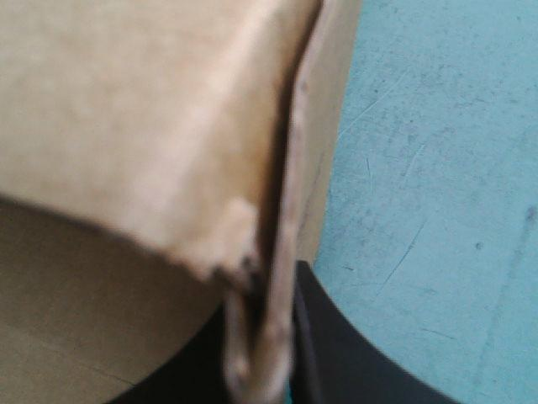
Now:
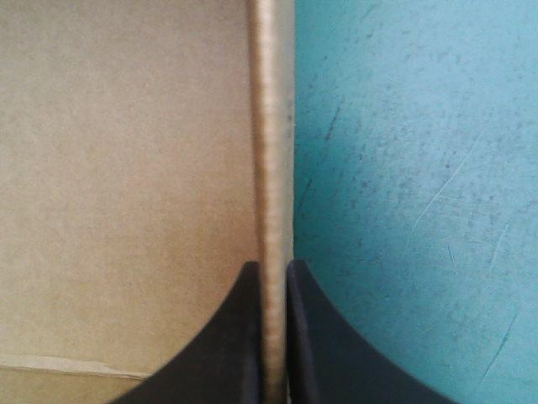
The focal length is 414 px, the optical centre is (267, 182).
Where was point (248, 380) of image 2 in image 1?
on the gripper
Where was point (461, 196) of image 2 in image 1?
[384, 117]
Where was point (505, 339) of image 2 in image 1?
[411, 247]
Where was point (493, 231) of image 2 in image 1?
[410, 149]
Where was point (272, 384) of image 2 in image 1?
moved
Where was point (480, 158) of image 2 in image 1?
[405, 88]
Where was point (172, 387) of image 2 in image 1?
on the gripper
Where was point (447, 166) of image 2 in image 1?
[376, 90]
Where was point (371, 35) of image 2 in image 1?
out of view
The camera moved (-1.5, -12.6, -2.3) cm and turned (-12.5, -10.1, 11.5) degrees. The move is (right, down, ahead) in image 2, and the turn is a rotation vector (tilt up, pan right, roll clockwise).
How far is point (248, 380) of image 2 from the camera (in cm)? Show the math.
Match in image 1: it moves with the camera, so can't triangulate
Depth: about 6.5 cm
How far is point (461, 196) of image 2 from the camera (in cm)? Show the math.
Match in image 1: (384, 117)
Lens distortion: small
With the camera's turn undone = (384, 117) rotated by (12.5, 10.1, -11.5) degrees = (451, -22)
Disparity in y = -22 - 196 = -218 px
Pixels from centre = -22 - 182 = -204 px
Depth = (focal length * move down - pixels from centre * move ahead) / disparity = (414 * (-12.6) - (-204) * (-2.3)) / (-218) = (-5216.4 - 469.2) / (-218) = -5685.6 / (-218) = 26.1 cm
